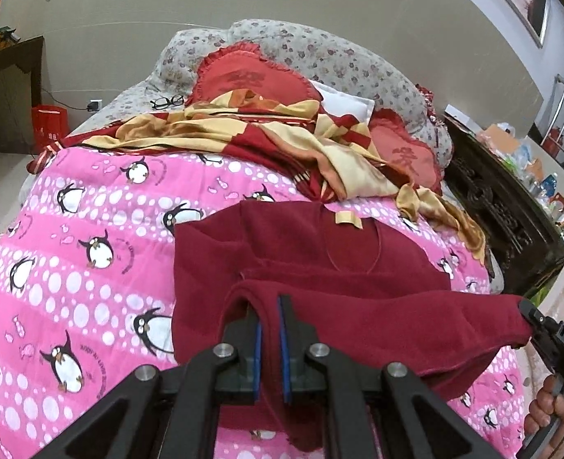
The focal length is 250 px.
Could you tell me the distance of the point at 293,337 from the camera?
0.09 metres

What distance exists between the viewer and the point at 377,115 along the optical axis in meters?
0.88

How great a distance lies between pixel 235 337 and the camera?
0.09m

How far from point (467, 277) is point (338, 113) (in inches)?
25.73

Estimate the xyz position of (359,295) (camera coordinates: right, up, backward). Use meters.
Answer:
(0.104, -0.087, -0.317)

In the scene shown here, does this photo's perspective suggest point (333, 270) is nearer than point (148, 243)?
No

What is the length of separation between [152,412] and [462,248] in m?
0.74

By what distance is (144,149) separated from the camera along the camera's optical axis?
339mm

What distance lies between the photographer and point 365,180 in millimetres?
424

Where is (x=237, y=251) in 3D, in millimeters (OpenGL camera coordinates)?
(-49, -24, -271)

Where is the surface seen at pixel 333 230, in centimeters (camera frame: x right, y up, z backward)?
(7.3, -0.1, -35.1)

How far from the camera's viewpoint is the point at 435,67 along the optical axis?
3.297 feet

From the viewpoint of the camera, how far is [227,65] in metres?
0.67

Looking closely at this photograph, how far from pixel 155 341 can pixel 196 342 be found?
0.05m

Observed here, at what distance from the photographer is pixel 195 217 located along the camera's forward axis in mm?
306

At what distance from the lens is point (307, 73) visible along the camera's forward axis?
2.587ft

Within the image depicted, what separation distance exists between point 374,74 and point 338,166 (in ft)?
2.35

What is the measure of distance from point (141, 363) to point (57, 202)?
0.27 meters

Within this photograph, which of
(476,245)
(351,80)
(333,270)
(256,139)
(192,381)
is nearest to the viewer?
(192,381)

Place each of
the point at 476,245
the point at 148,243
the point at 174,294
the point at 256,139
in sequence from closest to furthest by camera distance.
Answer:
the point at 174,294, the point at 148,243, the point at 256,139, the point at 476,245

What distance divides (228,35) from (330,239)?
0.86 meters

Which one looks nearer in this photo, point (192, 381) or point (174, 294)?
point (192, 381)
